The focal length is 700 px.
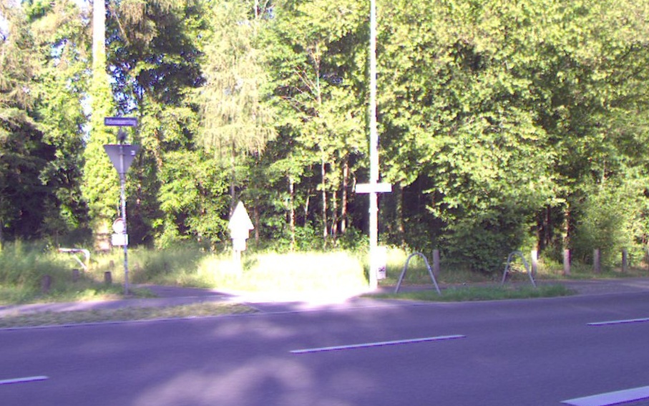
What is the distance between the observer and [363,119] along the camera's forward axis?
20.8 m

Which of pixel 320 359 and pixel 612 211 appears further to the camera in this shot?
pixel 612 211

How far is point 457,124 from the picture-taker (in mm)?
21359

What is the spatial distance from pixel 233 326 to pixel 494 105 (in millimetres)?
13320

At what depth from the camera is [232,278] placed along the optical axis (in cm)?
1905

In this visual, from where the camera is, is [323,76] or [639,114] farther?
[323,76]

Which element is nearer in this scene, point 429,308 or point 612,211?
point 429,308

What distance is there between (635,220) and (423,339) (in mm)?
23483

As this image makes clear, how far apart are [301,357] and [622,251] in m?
22.0

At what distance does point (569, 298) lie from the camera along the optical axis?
16.0 metres

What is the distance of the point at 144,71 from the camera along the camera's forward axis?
148 ft

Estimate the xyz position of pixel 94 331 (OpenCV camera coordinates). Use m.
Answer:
(-2.99, 1.62, 8.78)

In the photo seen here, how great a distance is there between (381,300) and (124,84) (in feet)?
96.3

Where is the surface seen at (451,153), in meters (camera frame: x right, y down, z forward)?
(3.41, -1.33, 20.79)

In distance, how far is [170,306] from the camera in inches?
456

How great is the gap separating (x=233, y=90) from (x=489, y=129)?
8055mm

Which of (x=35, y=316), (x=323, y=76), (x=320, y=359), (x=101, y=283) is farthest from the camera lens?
(x=323, y=76)

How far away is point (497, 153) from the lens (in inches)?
808

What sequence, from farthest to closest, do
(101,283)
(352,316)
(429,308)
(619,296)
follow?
(619,296)
(101,283)
(429,308)
(352,316)

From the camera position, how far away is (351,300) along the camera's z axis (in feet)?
45.4

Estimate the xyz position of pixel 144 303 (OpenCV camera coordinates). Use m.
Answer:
(-3.17, 1.71, 12.08)

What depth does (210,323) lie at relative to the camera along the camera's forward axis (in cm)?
991

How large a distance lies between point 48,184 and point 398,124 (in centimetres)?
4257
